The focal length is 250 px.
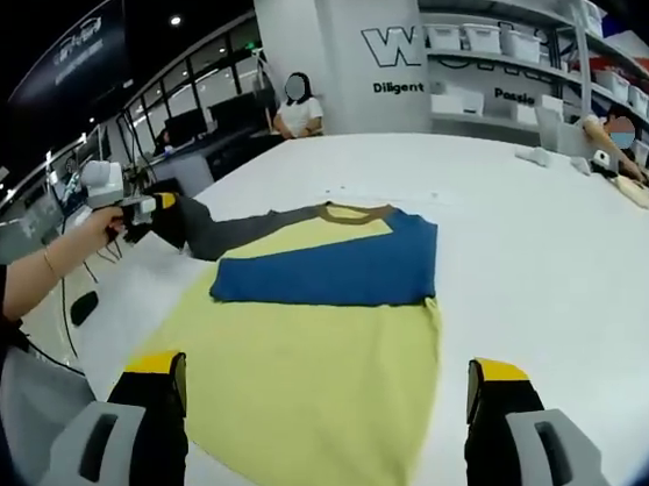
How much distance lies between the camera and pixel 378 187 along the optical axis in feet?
1.703

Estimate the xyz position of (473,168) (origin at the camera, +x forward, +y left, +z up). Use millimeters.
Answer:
(550, -400, 203)

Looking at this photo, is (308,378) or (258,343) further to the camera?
(258,343)

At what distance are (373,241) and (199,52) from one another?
457.2 cm

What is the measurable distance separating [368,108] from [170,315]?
266.4cm

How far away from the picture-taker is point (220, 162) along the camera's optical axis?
205.0 centimetres

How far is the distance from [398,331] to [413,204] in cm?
28.0

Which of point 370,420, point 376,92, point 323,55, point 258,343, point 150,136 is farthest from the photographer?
point 150,136

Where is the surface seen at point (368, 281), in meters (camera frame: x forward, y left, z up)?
(0.298, -0.054, -0.048)

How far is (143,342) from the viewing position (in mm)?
269

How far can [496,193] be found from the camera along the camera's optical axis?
16.87 inches

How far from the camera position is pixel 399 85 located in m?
2.079

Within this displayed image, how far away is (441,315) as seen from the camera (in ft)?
0.774

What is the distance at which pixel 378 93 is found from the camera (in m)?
2.205

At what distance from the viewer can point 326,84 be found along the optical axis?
2067mm

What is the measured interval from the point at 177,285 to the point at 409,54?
270.2 cm

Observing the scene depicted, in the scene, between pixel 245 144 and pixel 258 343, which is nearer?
pixel 258 343

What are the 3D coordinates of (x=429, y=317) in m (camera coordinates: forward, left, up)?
(0.240, -0.114, -0.081)

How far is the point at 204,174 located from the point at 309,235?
2030mm

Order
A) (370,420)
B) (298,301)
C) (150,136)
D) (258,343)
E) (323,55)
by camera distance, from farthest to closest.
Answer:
(150,136) > (323,55) > (298,301) > (258,343) > (370,420)

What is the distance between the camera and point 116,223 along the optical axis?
0.294 meters

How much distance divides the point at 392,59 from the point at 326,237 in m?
2.517

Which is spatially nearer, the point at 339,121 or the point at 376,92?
the point at 376,92
